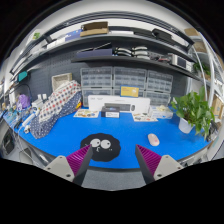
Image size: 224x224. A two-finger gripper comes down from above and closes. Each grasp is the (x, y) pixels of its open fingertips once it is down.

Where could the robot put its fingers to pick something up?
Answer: [[146, 141], [159, 143]]

